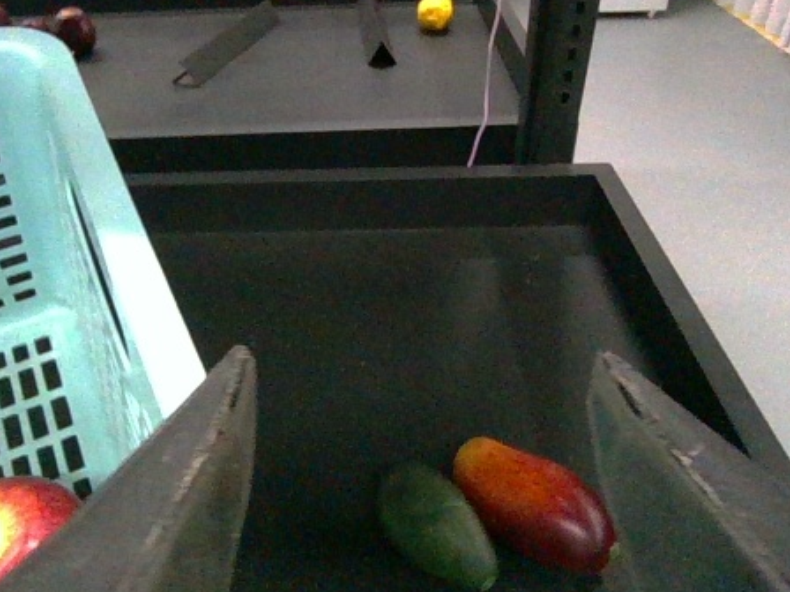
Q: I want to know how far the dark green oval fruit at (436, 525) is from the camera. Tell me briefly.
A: 477 mm.
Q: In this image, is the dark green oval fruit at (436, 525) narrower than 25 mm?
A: no
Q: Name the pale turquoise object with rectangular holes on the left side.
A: It is a plastic basket.
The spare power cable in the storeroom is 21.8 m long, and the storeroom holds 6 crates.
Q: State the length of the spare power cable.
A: 21.8 m
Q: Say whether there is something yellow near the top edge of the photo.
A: Yes, there is.
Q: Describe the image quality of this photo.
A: The photo is grainy and rather dim, with a slightly soft look.
